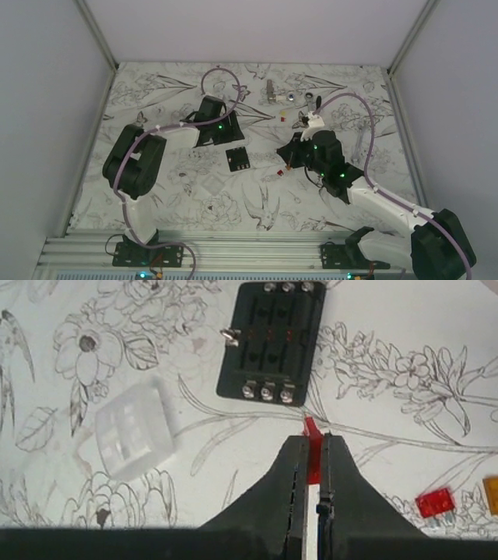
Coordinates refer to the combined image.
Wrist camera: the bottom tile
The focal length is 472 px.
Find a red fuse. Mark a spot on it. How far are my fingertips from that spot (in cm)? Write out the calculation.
Where the fingertips would meet: pixel (301, 447), depth ≈ 14.9 cm
Red fuse: pixel (436, 502), depth ≈ 25.5 cm
Forward = object depth − fingertip depth = 25.5 − 14.9 = 10.6 cm
Right of the fingertips ≈ 6.9 cm
Down from the fingertips ≈ 4.3 cm
Total distance = √(forward² + right² + down²) = √(10.6² + 6.9² + 4.3²) = 13.4 cm
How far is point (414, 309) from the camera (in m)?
0.286
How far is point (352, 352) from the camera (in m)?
0.298
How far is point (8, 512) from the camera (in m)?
0.417
